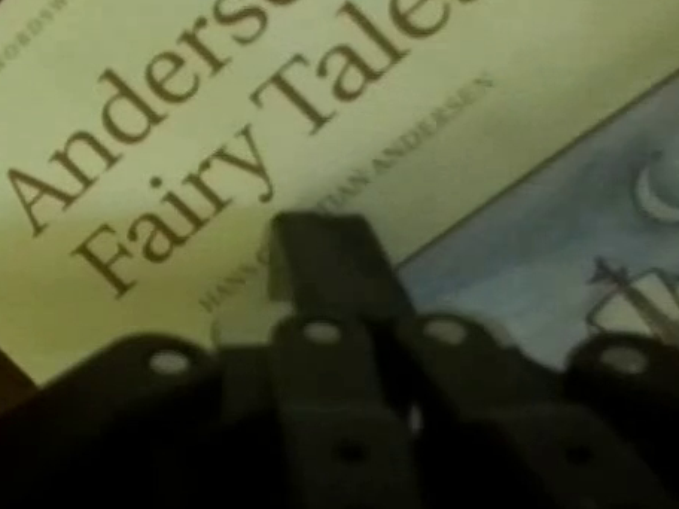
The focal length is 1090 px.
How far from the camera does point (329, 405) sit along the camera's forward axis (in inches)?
4.36

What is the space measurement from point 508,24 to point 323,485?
93 millimetres

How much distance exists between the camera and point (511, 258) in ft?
0.61

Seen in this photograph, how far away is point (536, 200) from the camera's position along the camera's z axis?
181 mm

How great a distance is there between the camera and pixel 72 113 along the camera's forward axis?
17.4 centimetres

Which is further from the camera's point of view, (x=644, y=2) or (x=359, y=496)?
(x=644, y=2)

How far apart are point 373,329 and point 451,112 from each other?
0.162 feet

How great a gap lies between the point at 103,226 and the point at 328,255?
0.05 metres

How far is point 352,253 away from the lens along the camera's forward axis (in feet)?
0.52

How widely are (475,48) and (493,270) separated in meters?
0.04

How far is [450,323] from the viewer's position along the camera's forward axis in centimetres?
13.7

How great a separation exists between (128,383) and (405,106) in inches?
2.95

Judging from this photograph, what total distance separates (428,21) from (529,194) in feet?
0.11

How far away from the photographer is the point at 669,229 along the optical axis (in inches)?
7.25

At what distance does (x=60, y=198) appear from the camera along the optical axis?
182 mm

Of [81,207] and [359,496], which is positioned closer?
[359,496]

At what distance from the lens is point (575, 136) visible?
0.579 feet

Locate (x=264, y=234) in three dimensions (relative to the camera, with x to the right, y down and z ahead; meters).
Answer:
(-0.013, -0.003, 0.183)

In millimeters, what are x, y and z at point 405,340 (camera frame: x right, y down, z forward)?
(7, 10, 131)

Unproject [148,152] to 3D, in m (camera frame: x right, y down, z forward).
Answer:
(-0.031, -0.017, 0.177)
